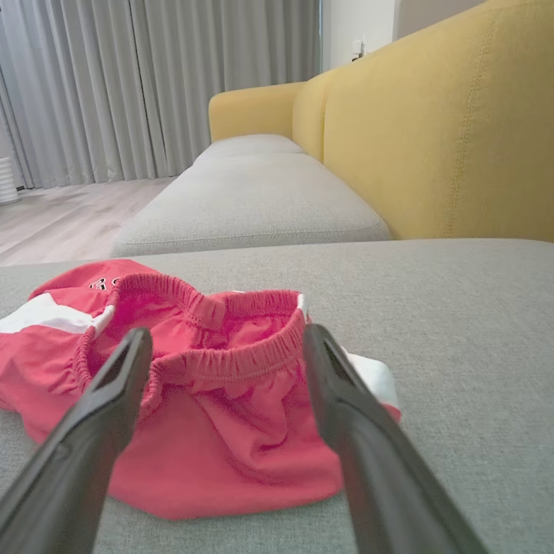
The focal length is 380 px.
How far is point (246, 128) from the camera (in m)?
2.82
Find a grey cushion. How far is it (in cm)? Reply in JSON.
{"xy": [547, 351], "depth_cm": 26.1}
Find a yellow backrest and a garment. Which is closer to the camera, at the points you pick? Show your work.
Yellow backrest: pixel (488, 120), depth: about 53.8 cm
Garment: pixel (225, 456), depth: about 19.8 cm
Depths: 19.8 < 53.8
Closer: garment
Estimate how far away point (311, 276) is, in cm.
39.0
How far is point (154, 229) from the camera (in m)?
0.76
